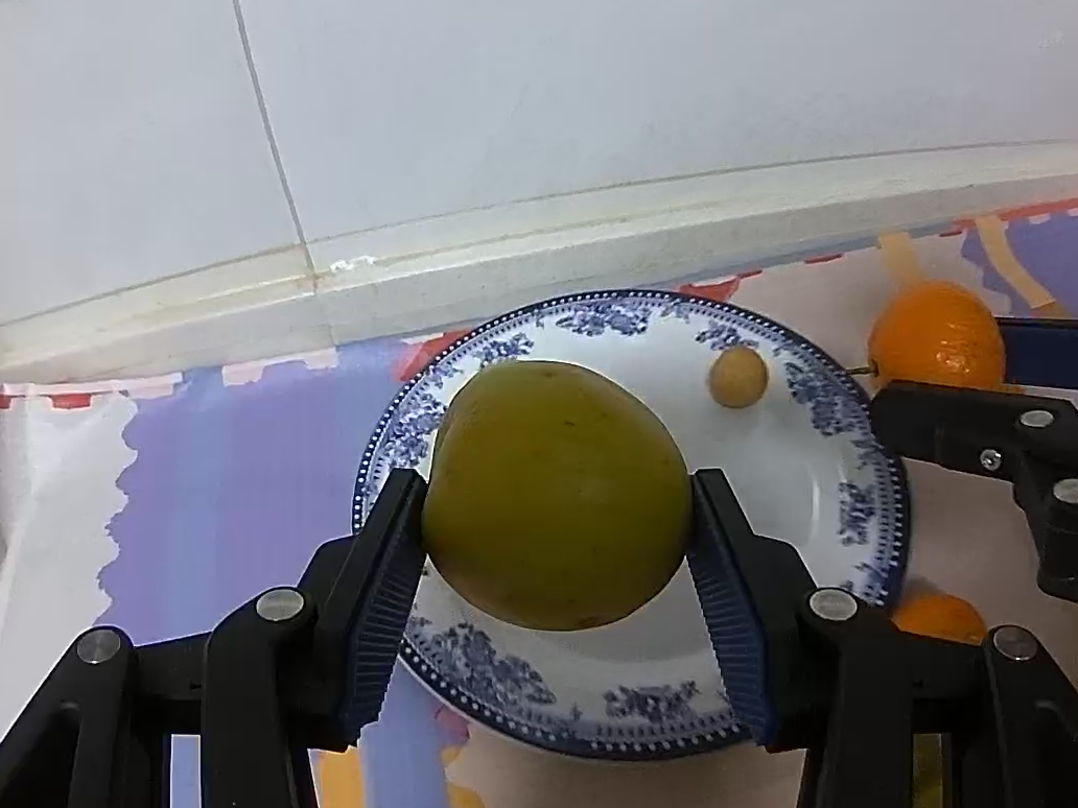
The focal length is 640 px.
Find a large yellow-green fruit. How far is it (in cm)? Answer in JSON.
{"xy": [559, 489], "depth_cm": 8.8}
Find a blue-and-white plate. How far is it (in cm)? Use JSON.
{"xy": [634, 687], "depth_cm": 18.2}
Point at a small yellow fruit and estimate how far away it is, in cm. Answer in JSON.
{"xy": [739, 376], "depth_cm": 26.5}
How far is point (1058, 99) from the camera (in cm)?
33.1
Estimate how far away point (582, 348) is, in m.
0.303
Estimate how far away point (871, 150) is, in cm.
32.8
